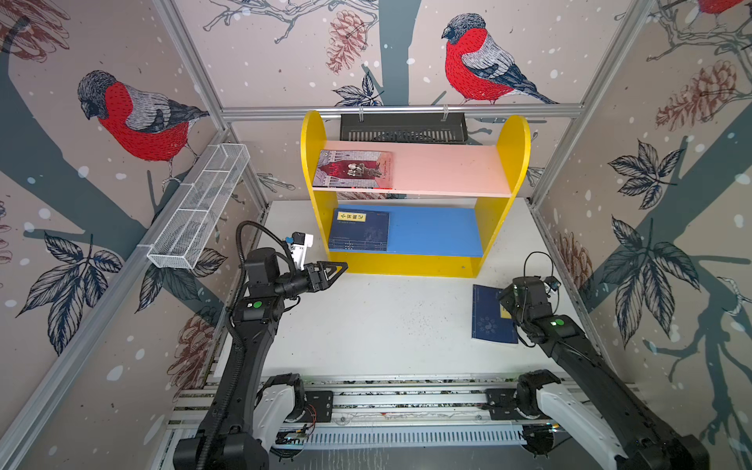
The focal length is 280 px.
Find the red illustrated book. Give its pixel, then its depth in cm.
(336, 168), 73.3 cm
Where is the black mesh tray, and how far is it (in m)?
(375, 128), 0.974 m
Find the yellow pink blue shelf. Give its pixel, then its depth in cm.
(446, 202), 121.4 cm
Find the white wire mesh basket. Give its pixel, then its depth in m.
(186, 237), 0.722 m
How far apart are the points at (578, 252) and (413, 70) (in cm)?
82.4
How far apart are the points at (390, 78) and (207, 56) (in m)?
0.533
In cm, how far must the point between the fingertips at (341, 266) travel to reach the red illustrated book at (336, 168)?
25.3
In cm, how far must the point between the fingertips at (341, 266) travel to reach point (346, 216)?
24.7
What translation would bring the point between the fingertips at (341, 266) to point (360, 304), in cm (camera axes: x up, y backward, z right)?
-15.2, -19.5, 3.3
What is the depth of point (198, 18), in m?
0.759
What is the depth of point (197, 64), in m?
0.816
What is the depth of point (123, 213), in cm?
62.4
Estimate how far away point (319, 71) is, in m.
0.875
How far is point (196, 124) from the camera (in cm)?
85.7
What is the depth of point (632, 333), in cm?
77.9
